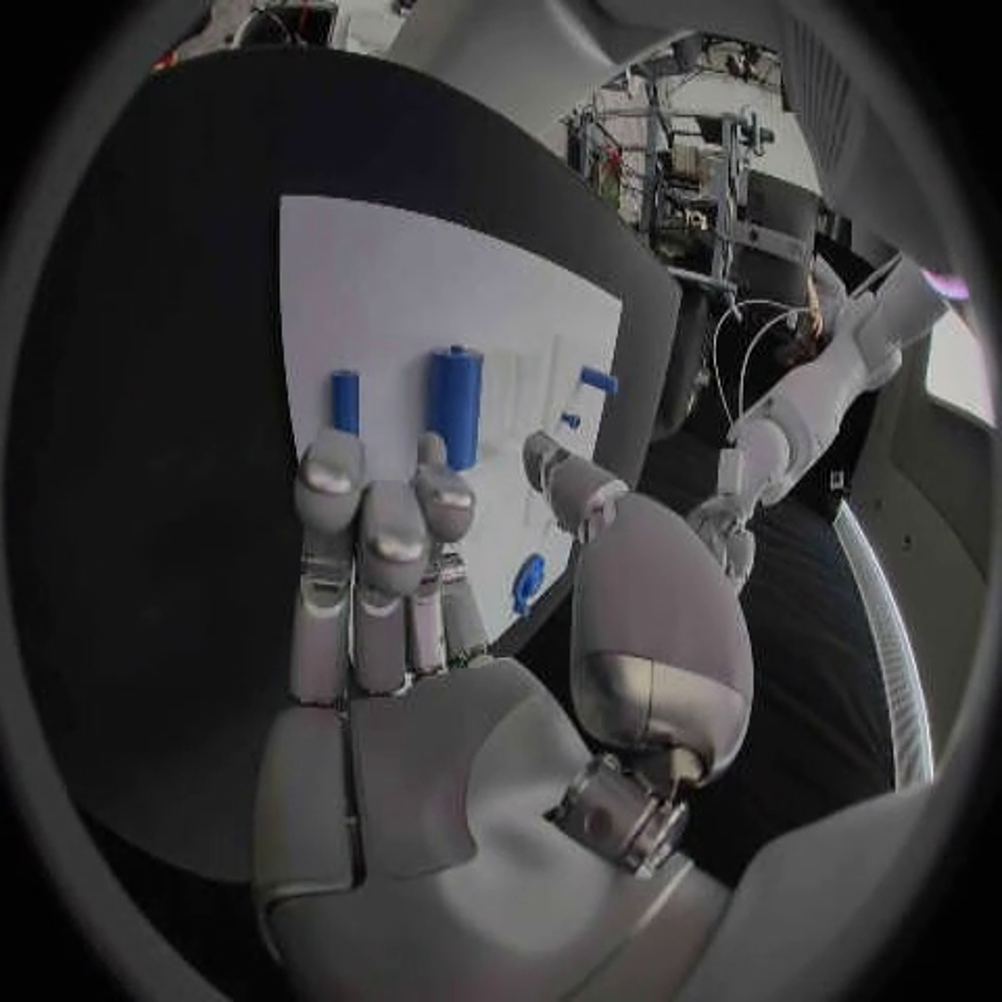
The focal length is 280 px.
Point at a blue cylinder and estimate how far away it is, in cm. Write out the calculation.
Position in the image: (458, 374)
Edges: (428, 409), (479, 409)
Size in pixels = 479 − 428 = 51 px
Physical size ≈ 3.0 cm
Distance from the camera = focal length × physical size / size in pixels = 280 × 3.0 / 51 = 16.5 cm
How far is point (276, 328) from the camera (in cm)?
10.0
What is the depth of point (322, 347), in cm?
11.7
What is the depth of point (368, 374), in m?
0.140
